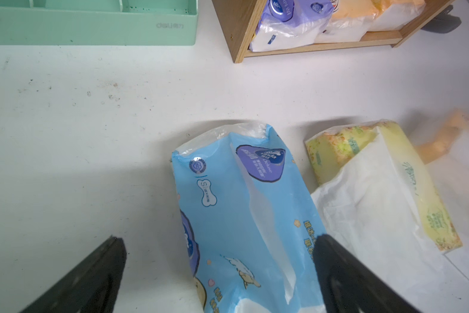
The left-right offset of the white-and-yellow pack seen at (354, 15) with respect to the end effector is 17.5 centimetres right.
In the gripper's forward direction, the gap from the tips to the white-and-yellow pack seen at (354, 15) measures 23.7 centimetres.
The gripper's vertical error to the white-and-yellow pack seen at (354, 15), expressed in its own frame, is 9.7 centimetres up.
